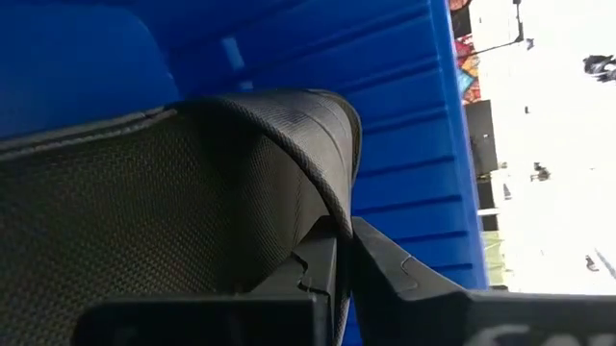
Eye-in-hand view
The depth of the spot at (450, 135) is 20.7 centimetres.
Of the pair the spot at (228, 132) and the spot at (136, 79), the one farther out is the spot at (136, 79).
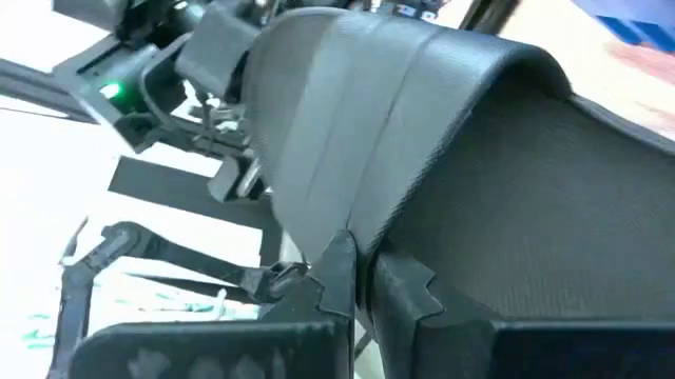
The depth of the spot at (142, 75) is 23.4 centimetres.
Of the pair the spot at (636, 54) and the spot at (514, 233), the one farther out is the spot at (636, 54).
